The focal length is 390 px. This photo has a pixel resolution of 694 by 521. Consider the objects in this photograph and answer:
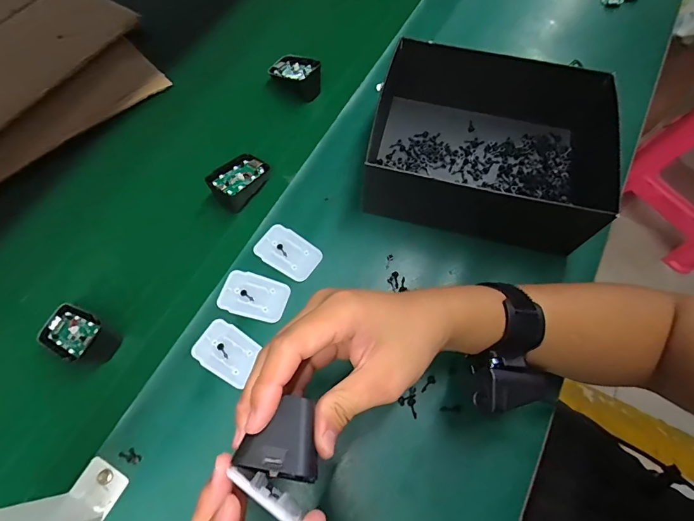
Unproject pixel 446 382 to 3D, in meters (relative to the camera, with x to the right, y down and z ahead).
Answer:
(0.094, 0.116, 0.368)

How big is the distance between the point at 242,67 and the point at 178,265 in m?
0.309

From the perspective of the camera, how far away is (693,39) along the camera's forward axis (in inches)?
34.76

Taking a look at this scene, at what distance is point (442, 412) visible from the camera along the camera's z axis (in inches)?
14.10

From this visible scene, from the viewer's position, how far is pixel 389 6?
22.64 inches

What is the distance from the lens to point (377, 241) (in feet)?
1.385

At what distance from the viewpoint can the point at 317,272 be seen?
40.6 centimetres

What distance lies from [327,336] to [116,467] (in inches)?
10.32

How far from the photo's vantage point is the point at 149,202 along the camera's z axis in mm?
454

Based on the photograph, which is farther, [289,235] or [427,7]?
[427,7]

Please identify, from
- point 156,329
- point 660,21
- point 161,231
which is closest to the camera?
point 156,329

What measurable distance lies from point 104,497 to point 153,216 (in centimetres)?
27.9

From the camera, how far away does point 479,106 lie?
0.488 m

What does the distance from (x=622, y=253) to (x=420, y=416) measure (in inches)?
58.32

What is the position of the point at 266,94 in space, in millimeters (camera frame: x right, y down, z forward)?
(-110, -226, 525)

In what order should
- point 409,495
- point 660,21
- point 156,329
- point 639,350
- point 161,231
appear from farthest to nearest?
point 660,21 → point 161,231 → point 156,329 → point 409,495 → point 639,350

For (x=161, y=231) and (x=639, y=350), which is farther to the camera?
(x=161, y=231)

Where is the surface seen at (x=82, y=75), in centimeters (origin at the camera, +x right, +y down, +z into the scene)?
(-35.1, -24.5, 51.3)

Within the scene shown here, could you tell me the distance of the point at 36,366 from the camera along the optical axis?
0.377 m

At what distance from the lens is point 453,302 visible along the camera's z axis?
0.920 feet

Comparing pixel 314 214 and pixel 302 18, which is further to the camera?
pixel 302 18

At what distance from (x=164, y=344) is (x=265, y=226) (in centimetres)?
15.9

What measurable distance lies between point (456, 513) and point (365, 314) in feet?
0.728
